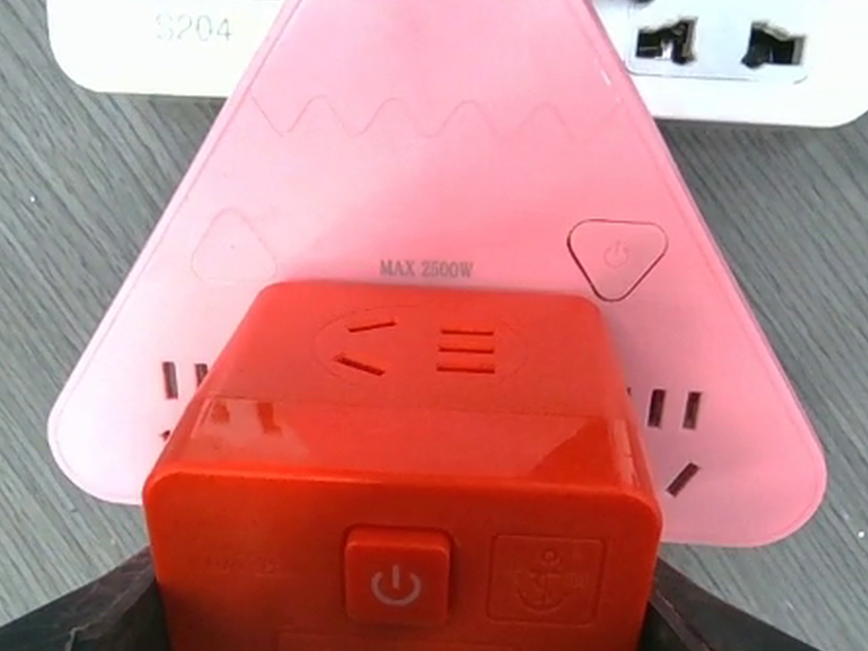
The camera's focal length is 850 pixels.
Query: am I lined up on the pink triangular power strip at column 434, row 149 to within 24 mm
(Y/N)
Result: N
Query: After going 60 mm forward, am I still short of the pink triangular power strip at column 434, row 149? (Y/N)
Result: N
Query: State the distance between the gripper fingertips and the orange-red plug adapter at column 405, row 519. [mm] No need to be exact. Leave out the unit.
Result: 54
